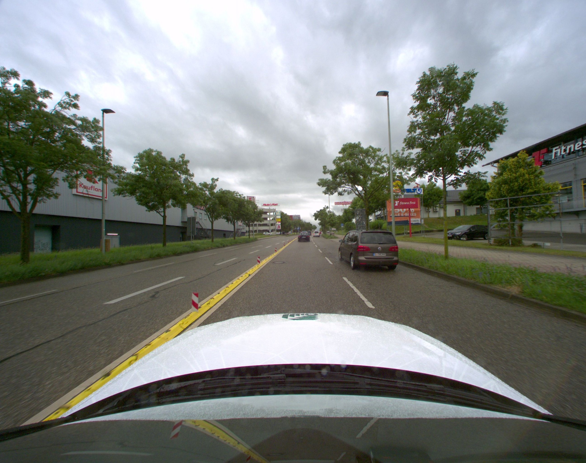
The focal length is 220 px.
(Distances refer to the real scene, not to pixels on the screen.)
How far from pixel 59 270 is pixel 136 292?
7.63 m

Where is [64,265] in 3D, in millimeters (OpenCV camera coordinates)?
(-11328, 1716, 10693)

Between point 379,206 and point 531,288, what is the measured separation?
5346 centimetres

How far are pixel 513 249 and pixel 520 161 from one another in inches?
235

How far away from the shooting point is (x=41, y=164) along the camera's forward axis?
9.34 metres

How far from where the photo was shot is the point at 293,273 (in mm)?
8073

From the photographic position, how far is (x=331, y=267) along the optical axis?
922cm

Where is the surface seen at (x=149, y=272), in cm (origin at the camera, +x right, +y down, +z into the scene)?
(-647, 184, 961)

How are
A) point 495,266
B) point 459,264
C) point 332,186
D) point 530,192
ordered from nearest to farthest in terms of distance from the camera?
1. point 495,266
2. point 459,264
3. point 530,192
4. point 332,186

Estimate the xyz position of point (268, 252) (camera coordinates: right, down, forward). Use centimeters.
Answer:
(-224, 171, 1683)

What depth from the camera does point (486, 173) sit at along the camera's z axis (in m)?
8.44

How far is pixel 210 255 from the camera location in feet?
55.3

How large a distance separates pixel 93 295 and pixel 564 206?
3630 cm

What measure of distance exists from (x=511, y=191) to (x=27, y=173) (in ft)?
89.0

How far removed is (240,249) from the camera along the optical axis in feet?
72.4

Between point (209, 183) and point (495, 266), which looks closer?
point (495, 266)

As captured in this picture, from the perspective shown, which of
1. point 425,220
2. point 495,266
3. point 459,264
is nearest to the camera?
point 495,266

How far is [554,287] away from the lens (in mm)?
4736

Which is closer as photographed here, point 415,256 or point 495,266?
point 495,266

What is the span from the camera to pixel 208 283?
689 centimetres

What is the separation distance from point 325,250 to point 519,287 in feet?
44.0

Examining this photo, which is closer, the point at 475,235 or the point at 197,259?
the point at 197,259

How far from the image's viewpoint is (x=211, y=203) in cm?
2804
